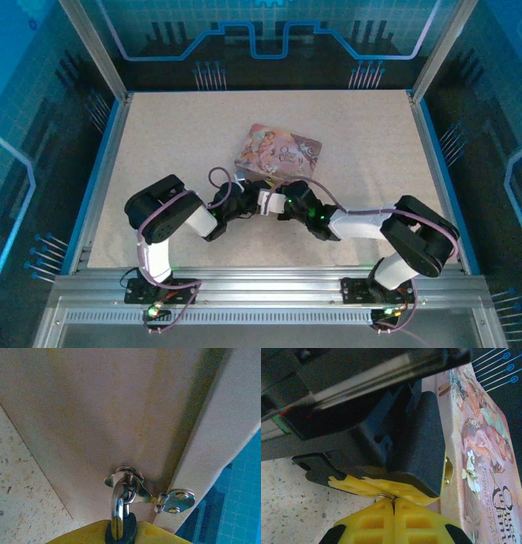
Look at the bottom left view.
What's the sideways correction so the jaws line up with the metal hasp at pixel (174,500)? Reply in plain English.
Answer:
In the left-right direction, the metal hasp at pixel (174,500) is displaced from the claw by 0.021 metres to the right.
sideways + vertical offset from gripper axis to the padlock at pixel (123,525)
Reply in plain English.
Answer:
Aiming the tool tip at the padlock at pixel (123,525) without moving forward requires 0.001 metres to the right and 0.015 metres up.
In the image seen by the wrist camera, must the arm shift upward or downward to aim at the metal hasp at pixel (174,500)? Reply in plain English.
Answer:
Going by the hand-eye camera, the hand must shift toward the metal hasp at pixel (174,500) up.
